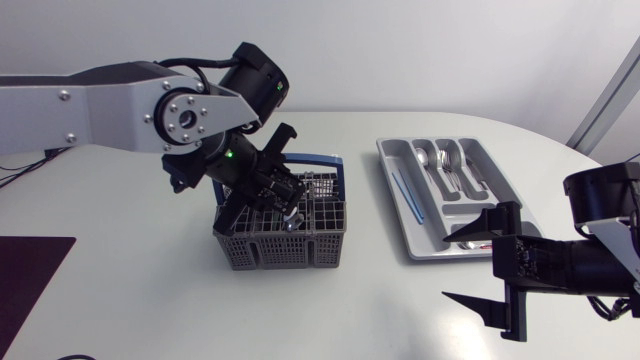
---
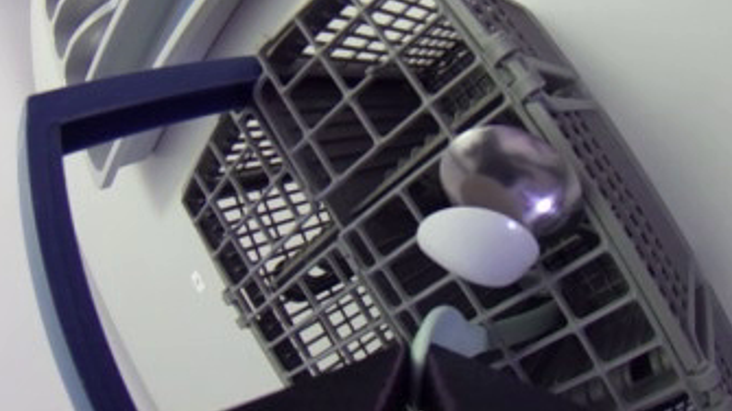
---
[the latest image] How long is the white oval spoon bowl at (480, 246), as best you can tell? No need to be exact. It comes to about 1 in.
